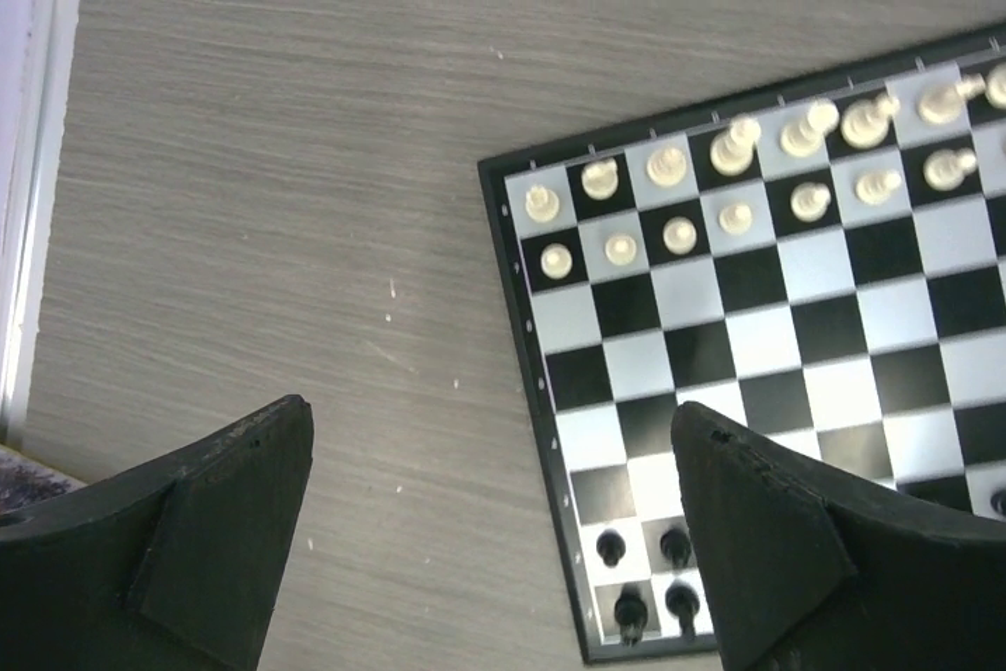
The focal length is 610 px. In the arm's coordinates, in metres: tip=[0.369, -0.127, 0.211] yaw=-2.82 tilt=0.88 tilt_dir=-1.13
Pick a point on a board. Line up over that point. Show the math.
Board: at (874, 329)
Going straight down, the gripper lands at: (545, 373)
Gap right in the picture ≈ 0.162 m
Gap up in the picture ≈ 0.023 m
Picture right, in the arm's axes = (cos(yaw), sin(yaw)) = (cos(-2.82), sin(-2.82)) = (-0.949, -0.316)
Picture up, in the arm's axes = (-sin(yaw), cos(yaw)) = (0.316, -0.949)
Move = gap right * picture right + gap up * picture up = 0.162 * (-0.949, -0.316) + 0.023 * (0.316, -0.949) = (-0.146, -0.073) m
Goal = tip + move = (0.369, -0.127) + (-0.146, -0.073) = (0.223, -0.200) m
Length of the move = sqrt((-0.146)^2 + (-0.073)^2) = 0.163 m
Lined up before moving (within 0.02 m)? 0.163 >= 0.02, so no
